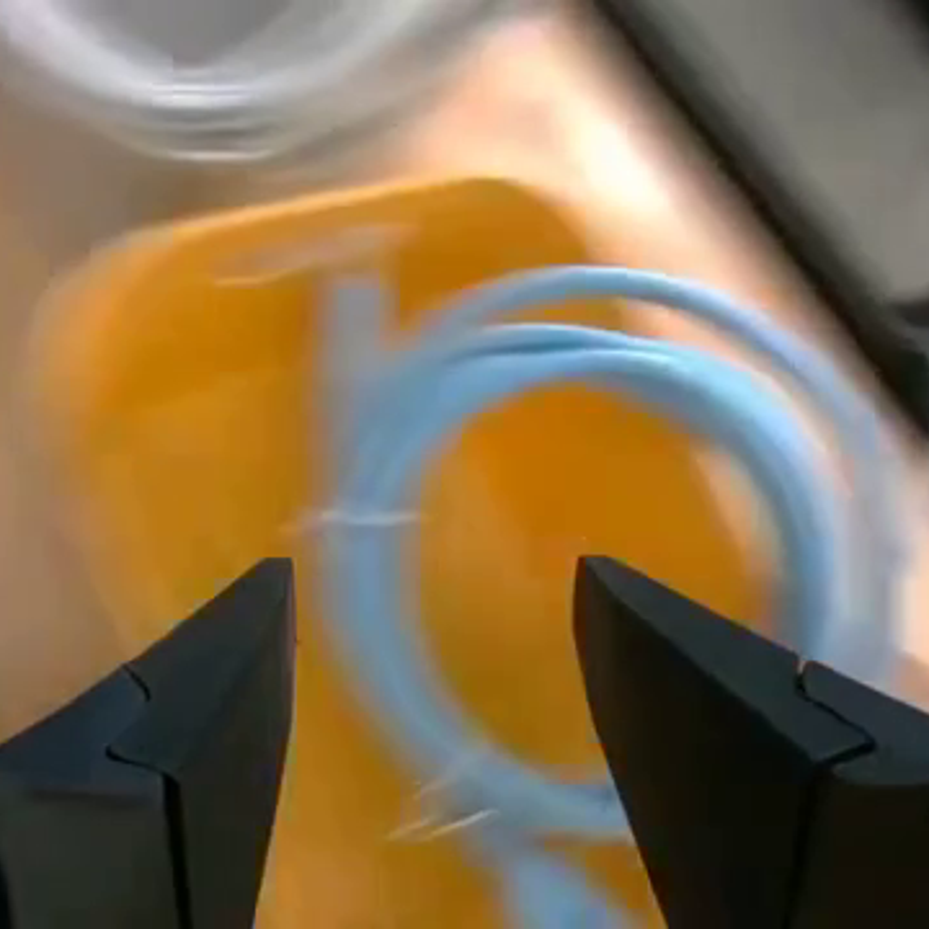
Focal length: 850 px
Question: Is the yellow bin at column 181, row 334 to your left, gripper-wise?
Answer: yes

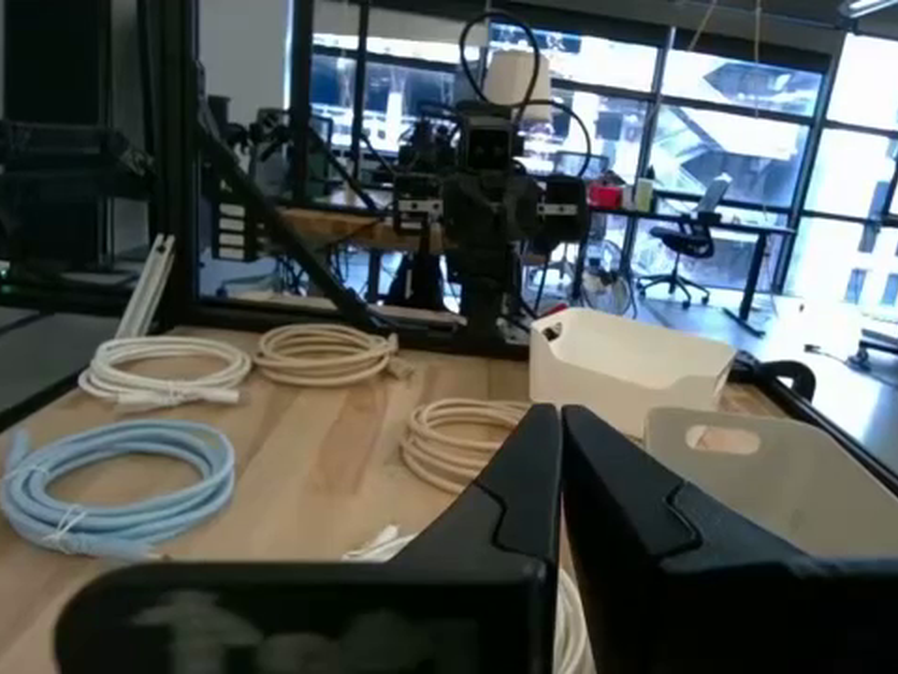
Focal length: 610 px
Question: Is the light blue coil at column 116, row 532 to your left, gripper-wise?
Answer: yes

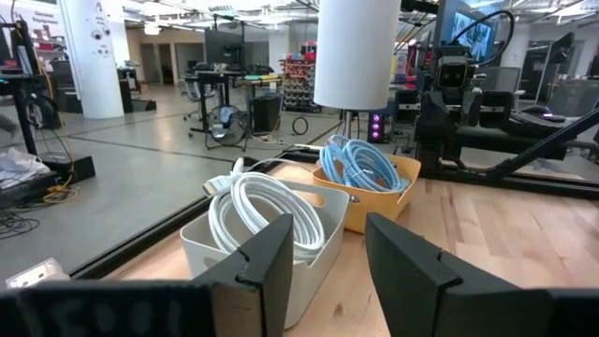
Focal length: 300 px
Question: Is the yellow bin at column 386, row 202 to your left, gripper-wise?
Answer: no

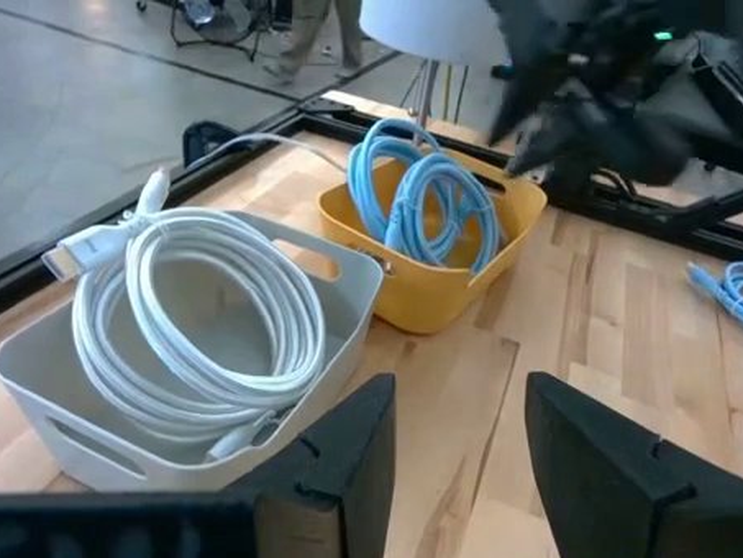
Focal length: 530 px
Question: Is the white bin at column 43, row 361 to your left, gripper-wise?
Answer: yes

